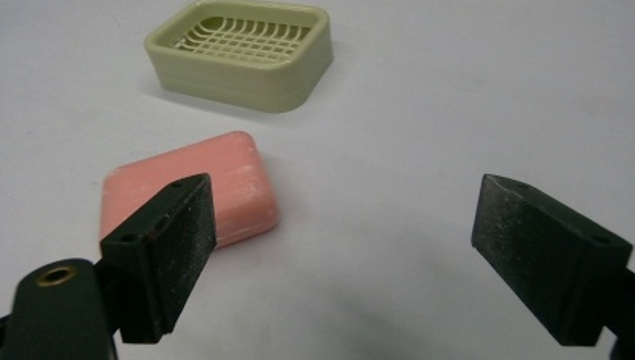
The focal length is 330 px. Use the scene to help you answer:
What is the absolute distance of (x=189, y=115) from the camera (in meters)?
0.228

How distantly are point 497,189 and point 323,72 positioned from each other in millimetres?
181

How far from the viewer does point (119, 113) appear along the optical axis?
0.237m

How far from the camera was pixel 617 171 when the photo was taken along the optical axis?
171 mm

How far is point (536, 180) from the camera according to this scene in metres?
0.172

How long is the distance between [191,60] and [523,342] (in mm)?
233

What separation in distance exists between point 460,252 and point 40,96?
319mm

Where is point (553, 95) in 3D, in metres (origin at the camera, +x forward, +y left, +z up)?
(0.211, -0.151, 0.054)

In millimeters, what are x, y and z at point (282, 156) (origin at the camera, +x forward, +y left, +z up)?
(197, 21, 14)

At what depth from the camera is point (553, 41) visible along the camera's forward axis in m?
0.247

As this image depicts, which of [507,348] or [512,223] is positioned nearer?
[512,223]

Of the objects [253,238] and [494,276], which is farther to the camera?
[253,238]

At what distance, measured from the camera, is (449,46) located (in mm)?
254

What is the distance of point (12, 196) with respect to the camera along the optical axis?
19.6cm

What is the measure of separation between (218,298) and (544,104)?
22.0cm

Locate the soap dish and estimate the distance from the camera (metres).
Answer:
(241, 51), 0.248 metres

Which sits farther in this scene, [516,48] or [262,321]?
[516,48]

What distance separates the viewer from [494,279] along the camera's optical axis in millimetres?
142

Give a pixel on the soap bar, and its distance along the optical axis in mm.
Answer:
(223, 188), 148 mm
